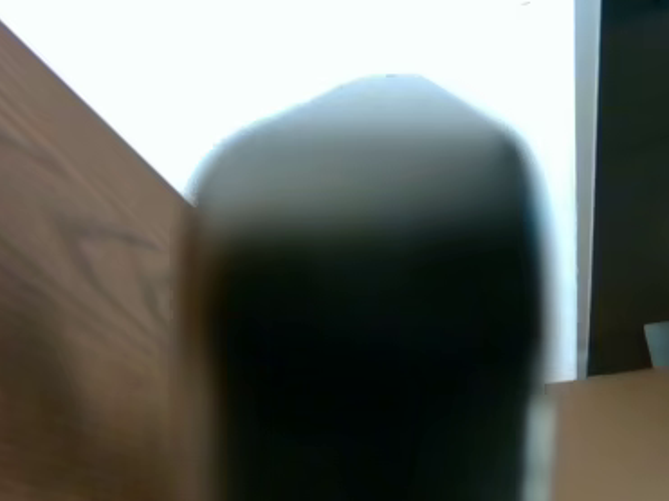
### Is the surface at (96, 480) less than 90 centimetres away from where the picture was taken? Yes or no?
Yes

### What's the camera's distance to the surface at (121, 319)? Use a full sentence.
The camera sees the surface at (121, 319) at a depth of 45.2 centimetres.

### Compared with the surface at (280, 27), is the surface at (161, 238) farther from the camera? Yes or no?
Yes

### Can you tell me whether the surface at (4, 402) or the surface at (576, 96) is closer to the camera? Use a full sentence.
Depth-wise, of the surface at (4, 402) and the surface at (576, 96), the nearer is the surface at (4, 402).

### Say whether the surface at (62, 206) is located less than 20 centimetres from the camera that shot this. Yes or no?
No

